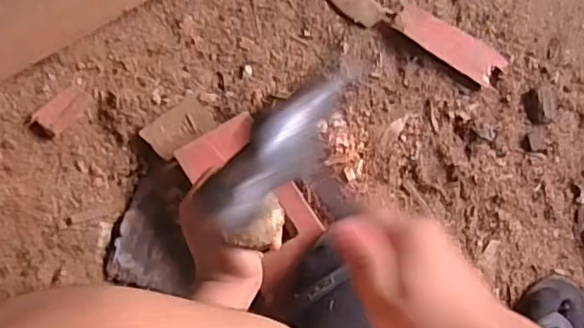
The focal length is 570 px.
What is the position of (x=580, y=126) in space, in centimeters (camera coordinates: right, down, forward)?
(38.9, -5.1, 72.3)

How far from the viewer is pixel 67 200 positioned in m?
0.689

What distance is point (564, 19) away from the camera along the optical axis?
0.758 meters

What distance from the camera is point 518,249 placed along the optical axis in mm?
686

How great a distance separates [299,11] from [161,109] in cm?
21.2

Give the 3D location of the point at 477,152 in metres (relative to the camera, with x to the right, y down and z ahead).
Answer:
(0.242, -0.016, 0.714)

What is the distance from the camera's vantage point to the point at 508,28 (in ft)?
2.443

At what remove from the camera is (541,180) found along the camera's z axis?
27.84 inches

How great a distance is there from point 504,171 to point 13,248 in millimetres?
592

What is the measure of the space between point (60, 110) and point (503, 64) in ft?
1.812

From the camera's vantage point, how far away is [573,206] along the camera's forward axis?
0.699 m

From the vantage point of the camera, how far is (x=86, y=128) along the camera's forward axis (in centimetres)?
70.7

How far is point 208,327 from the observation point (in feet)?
0.703

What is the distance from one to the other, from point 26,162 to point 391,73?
0.447 metres

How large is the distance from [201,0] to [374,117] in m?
0.258

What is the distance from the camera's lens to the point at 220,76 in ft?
2.368

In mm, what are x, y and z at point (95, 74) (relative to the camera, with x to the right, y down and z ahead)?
(-227, -103, 720)

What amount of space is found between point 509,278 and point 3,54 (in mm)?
646
